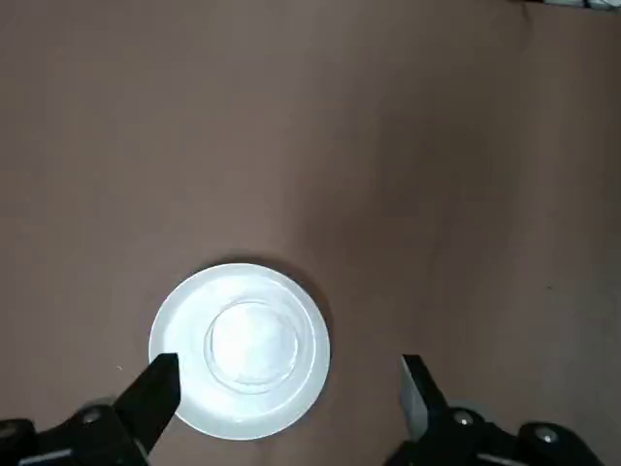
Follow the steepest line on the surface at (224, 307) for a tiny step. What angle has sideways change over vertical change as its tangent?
86 deg
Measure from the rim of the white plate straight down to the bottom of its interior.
1.1 centimeters
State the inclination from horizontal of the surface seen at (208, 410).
21 deg
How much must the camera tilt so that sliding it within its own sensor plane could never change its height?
2 deg
